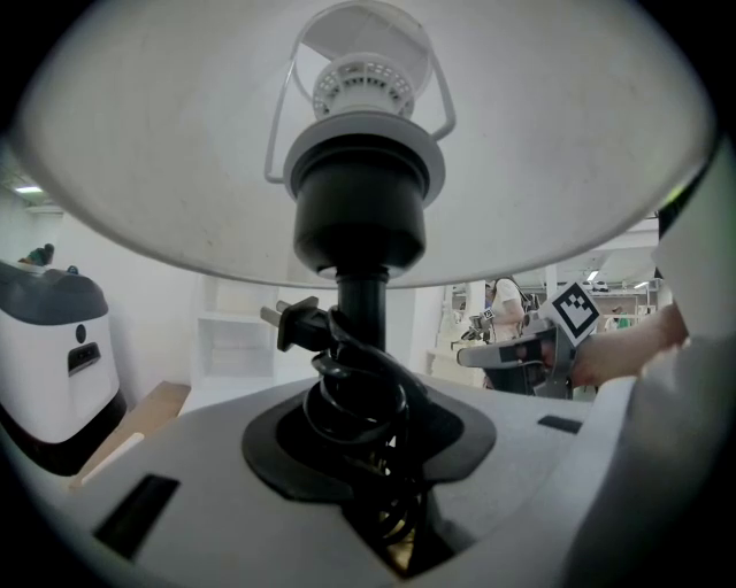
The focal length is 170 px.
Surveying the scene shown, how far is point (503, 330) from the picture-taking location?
1027 millimetres

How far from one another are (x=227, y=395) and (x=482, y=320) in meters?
1.461

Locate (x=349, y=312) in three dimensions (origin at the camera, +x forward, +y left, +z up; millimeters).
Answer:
(89, 10, -11)

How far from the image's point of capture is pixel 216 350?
0.603 metres

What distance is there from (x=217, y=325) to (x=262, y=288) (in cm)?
26.4

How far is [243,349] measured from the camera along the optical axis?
2.204 feet

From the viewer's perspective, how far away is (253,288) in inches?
28.18

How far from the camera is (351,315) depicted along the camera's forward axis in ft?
0.289

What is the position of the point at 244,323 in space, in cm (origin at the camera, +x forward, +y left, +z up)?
(68.3, 56.2, -14.0)

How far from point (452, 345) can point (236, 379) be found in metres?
1.495

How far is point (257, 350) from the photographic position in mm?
707

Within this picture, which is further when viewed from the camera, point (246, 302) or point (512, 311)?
point (512, 311)

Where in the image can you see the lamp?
(362, 207)

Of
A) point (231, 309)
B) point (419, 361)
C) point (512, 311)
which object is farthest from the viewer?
point (419, 361)

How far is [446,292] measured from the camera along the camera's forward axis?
159.3cm

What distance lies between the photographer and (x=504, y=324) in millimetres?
1019

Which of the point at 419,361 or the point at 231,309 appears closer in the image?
the point at 231,309

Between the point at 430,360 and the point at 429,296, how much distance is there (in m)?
0.581
